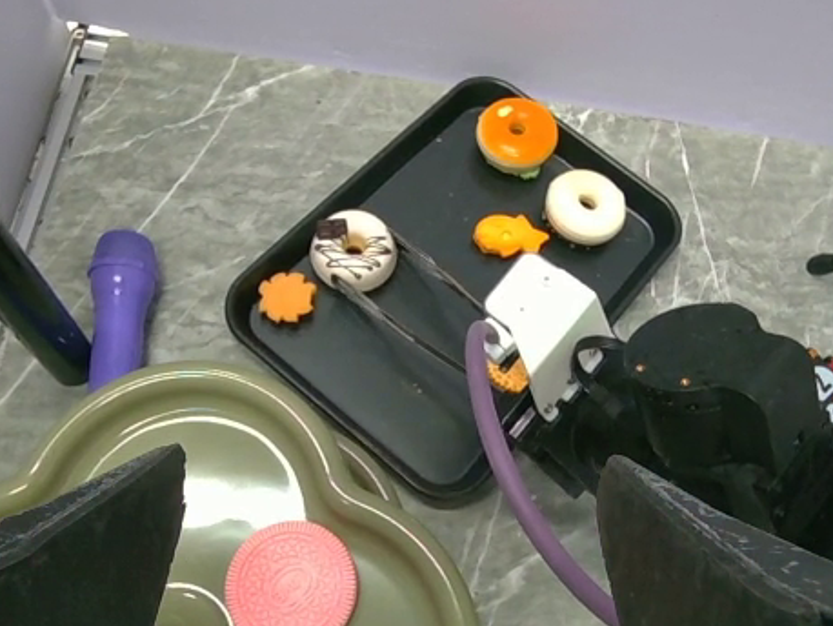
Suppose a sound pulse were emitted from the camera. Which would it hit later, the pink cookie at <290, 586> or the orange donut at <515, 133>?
the orange donut
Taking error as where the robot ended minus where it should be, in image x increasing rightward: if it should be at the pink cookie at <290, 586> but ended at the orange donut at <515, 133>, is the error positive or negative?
positive
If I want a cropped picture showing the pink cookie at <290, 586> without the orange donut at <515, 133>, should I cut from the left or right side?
right
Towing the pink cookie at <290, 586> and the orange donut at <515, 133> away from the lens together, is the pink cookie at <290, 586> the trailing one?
yes
